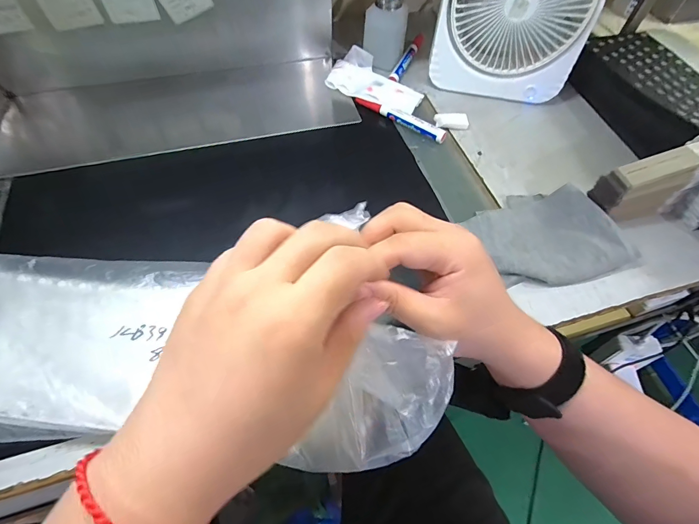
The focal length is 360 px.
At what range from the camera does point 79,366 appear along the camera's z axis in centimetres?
29.9

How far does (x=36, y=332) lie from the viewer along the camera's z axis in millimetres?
311

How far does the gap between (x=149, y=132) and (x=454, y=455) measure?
72.3cm

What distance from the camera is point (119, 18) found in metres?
0.487

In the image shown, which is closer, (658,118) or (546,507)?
(658,118)

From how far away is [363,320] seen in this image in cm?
18.8

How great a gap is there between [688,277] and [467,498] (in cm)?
38.2

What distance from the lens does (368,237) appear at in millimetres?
228

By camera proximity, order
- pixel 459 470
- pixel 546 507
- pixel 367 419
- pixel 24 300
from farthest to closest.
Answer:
pixel 546 507 > pixel 459 470 > pixel 24 300 > pixel 367 419

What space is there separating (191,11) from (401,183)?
0.378m

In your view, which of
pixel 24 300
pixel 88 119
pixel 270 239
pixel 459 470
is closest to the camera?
pixel 270 239

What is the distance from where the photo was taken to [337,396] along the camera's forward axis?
0.695 feet

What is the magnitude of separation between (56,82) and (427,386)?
2.265 ft

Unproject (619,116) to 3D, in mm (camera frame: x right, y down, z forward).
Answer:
(381, -206, 514)

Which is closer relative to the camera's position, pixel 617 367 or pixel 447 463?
pixel 447 463

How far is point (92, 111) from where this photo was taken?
0.592 meters

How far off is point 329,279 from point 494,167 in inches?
16.15

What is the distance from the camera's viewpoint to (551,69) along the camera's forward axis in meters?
0.510

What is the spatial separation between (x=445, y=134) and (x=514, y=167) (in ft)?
0.335

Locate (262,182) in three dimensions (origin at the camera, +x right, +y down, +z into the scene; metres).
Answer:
(-0.108, -0.098, 0.450)

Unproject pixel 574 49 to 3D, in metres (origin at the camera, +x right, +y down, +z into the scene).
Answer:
(0.299, -0.283, 0.485)

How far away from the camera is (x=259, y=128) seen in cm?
68.5

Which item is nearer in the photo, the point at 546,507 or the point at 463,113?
the point at 463,113
